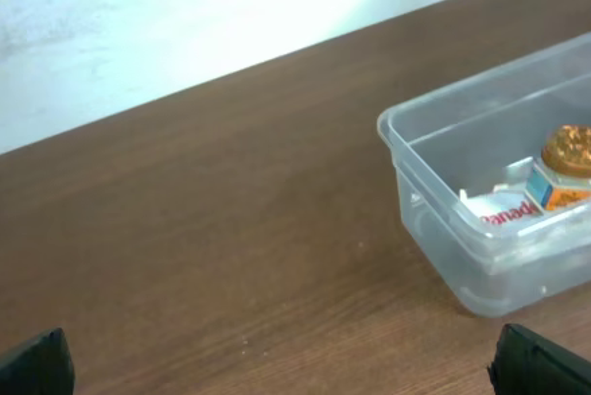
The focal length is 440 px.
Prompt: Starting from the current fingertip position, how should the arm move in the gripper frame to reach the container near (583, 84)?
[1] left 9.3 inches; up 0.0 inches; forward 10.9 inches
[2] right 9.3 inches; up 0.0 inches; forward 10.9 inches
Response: [2]

